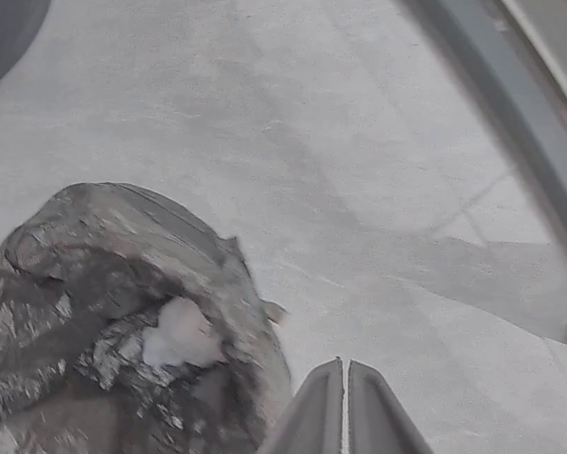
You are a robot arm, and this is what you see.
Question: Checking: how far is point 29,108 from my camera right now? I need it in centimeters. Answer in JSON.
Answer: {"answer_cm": 42.9}

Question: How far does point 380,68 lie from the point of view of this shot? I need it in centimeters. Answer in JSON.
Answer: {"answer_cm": 44.1}

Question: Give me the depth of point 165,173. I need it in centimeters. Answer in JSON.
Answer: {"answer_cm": 43.7}

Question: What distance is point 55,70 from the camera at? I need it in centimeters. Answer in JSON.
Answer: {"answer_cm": 42.8}

